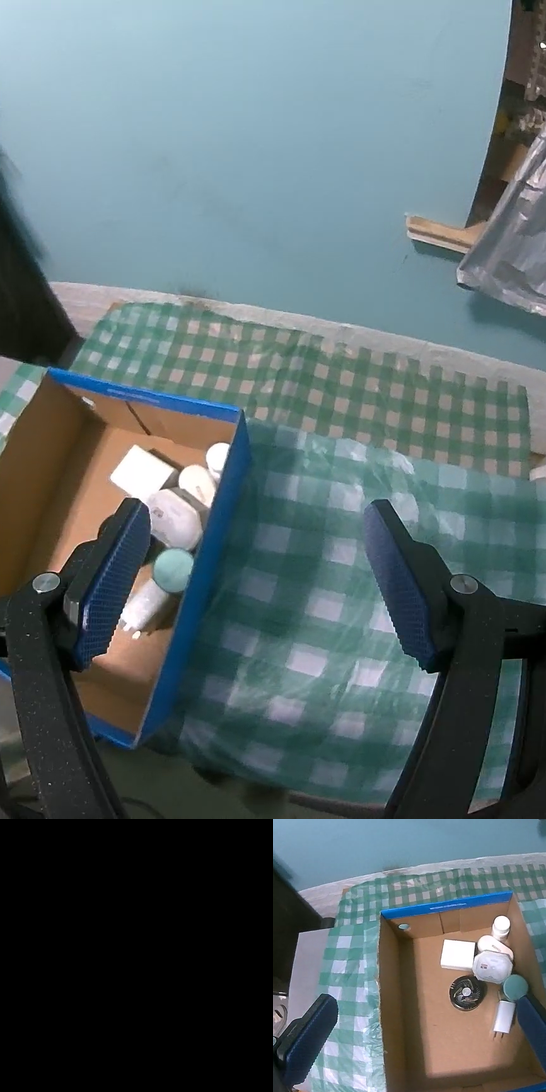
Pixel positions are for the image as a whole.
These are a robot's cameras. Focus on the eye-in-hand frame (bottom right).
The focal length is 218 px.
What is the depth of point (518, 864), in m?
0.881
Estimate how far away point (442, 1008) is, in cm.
36.6
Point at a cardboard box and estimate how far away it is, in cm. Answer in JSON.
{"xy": [399, 1012], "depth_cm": 35.7}
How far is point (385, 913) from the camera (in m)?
0.350
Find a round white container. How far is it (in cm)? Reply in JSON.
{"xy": [491, 967], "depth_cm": 34.5}
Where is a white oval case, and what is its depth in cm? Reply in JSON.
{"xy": [493, 945], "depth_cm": 37.6}
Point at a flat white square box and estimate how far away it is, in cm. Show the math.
Location: (458, 954)
Edge pixels: (455, 969), (459, 940)
Apparent size = sqrt((459 - 455)^2 + (969 - 940)^2) = 29 px
True size: about 5.3 cm
Distance = focal length * true size / apparent size = 218 * 5.3 / 29 = 39.8 cm
